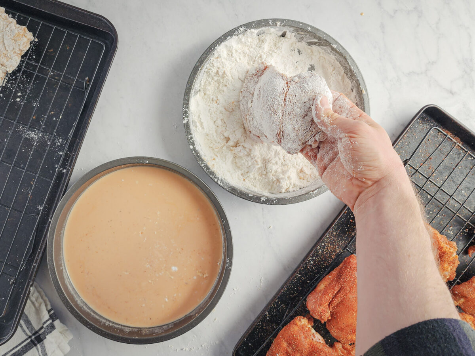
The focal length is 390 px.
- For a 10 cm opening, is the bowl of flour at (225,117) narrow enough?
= no
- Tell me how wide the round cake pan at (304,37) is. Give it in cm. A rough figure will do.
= 23
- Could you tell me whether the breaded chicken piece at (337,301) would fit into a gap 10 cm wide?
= yes
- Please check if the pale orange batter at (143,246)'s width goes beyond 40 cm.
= no
